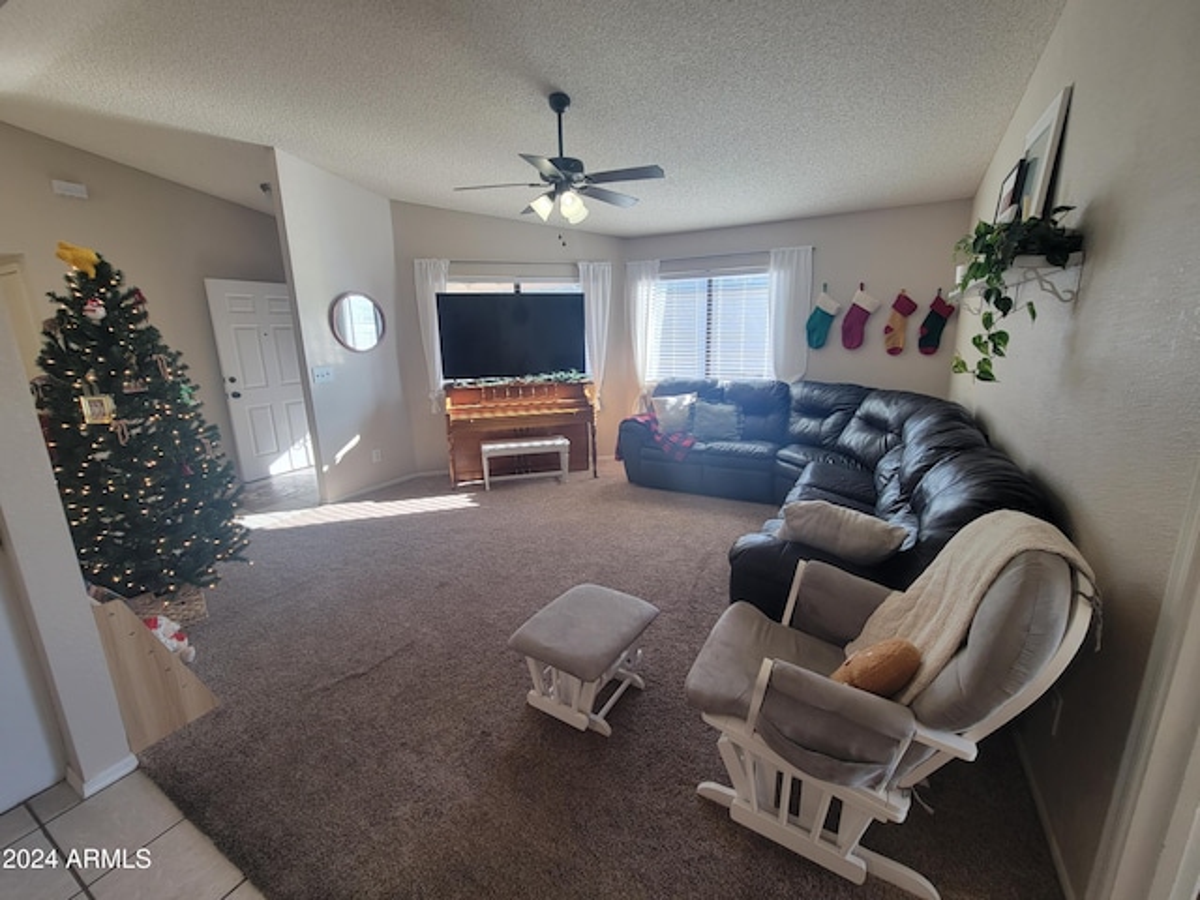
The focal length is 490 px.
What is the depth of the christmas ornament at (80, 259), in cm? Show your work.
Edges: (56, 248), (97, 266)
Actual span ≈ 19.2 cm
Span in pixels = sqrt((97 - 56)^2 + (266 - 248)^2) = 45 px
Distance from the camera = focal length * actual span / span in pixels = 490 * 19.2 / 45 = 209.1 cm
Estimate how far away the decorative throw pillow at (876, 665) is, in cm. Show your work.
Edges: (833, 672), (917, 672)
Actual span ≈ 20.1 cm
Span in pixels = 917 - 833 = 84 px
Distance from the camera = focal length * actual span / span in pixels = 490 * 20.1 / 84 = 117.2 cm
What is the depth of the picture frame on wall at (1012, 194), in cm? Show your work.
Edges: (1019, 158), (1005, 222)
Actual span ≈ 28.4 cm
Span in pixels = sqrt((1019 - 1005)^2 + (222 - 158)^2) = 66 px
Distance from the camera = focal length * actual span / span in pixels = 490 * 28.4 / 66 = 210.8 cm
